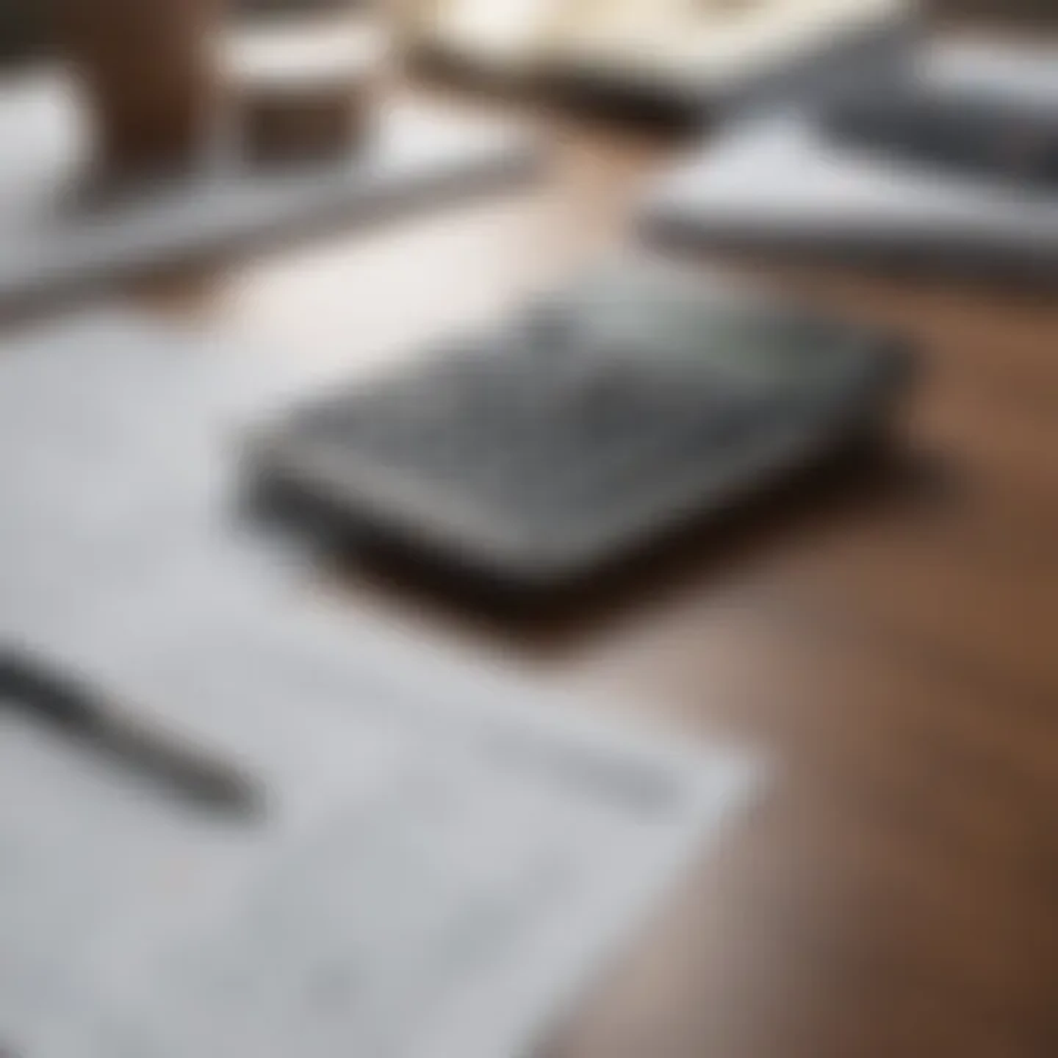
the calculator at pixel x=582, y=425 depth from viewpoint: 0.700m
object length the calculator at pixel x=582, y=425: 0.155m
